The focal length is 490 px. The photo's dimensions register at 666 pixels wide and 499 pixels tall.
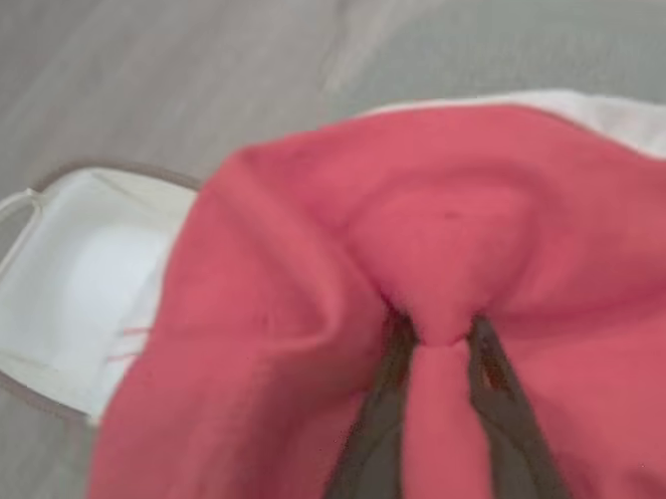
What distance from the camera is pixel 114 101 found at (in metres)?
0.854

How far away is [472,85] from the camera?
0.217 m

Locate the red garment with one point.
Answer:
(656, 338)

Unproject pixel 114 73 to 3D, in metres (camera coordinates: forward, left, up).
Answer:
(0.878, 0.335, 0.274)

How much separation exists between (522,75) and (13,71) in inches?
38.12

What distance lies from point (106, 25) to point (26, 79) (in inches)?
6.11

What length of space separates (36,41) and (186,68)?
0.303m

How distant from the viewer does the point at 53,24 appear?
0.967 metres

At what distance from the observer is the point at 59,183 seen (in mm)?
568

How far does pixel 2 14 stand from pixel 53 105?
10.96 inches

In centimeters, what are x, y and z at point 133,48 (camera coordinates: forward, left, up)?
(88.9, 31.0, 31.9)

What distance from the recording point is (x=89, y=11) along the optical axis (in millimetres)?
957

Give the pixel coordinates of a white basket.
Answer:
[53, 286]

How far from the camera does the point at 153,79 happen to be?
2.789ft

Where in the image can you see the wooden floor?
(53,35)

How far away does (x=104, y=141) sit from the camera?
0.822 meters

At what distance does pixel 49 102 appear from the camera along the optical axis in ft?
2.910
